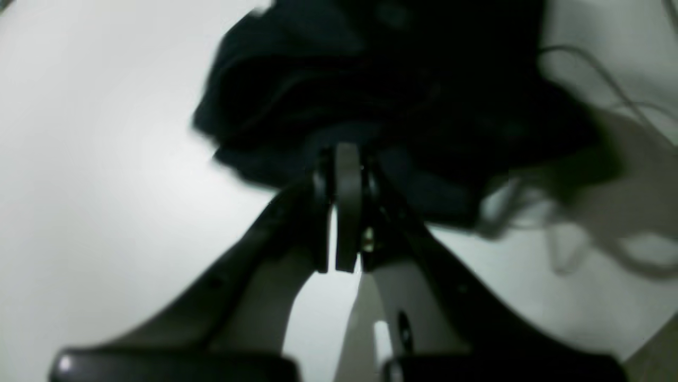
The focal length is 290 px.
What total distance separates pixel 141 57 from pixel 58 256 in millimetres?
205

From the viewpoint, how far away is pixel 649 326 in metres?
0.128

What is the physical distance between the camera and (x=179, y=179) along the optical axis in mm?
221

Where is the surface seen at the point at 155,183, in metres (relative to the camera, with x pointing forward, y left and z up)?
(0.225, 0.148, 0.007)

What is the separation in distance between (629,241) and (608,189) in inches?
1.12

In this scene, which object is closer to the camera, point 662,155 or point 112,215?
point 662,155

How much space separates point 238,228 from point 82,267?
12.7 centimetres

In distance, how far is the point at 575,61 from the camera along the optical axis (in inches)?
7.22

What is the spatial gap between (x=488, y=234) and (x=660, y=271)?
0.254 feet

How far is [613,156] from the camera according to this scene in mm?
158

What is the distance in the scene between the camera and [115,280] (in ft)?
0.651

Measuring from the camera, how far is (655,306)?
0.130m

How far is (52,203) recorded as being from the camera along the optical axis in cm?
24.2

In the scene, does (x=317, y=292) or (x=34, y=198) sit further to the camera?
(x=34, y=198)

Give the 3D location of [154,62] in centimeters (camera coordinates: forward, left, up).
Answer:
(28.7, 19.1, 13.2)

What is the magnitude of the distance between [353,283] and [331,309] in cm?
1.9

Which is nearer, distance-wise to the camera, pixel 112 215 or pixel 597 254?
pixel 597 254

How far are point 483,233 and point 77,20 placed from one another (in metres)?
0.523

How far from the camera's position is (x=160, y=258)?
0.649ft

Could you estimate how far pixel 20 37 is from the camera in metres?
0.380

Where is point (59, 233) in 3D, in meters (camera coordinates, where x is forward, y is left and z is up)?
(0.228, 0.230, -0.032)
